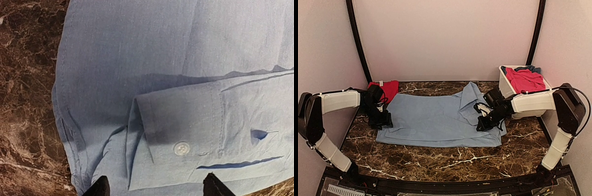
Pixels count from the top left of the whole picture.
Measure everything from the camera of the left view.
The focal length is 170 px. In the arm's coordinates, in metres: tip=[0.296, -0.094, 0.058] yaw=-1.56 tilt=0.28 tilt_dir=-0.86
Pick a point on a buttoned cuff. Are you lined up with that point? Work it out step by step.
Buttoned cuff: pixel (181, 148)
Where the gripper would land: (147, 155)
Gap right in the image ≈ 0.026 m
Gap up in the image ≈ 0.003 m
Image right, in the arm's axes = (cos(yaw), sin(yaw)) = (cos(-1.56), sin(-1.56)) = (0.011, -1.000)
Image up, in the arm's axes = (-sin(yaw), cos(yaw)) = (1.000, 0.011)
Move = gap right · image right + gap up · image up = 0.026 · (0.011, -1.000) + 0.003 · (1.000, 0.011) = (0.003, -0.026) m
New position = tip + move = (0.296, -0.094) + (0.003, -0.026) = (0.299, -0.120) m
Length of the move = √(0.003² + (-0.026)²) = 0.026 m
Lined up (within 0.02 m)? 0.026 ≥ 0.02, so no
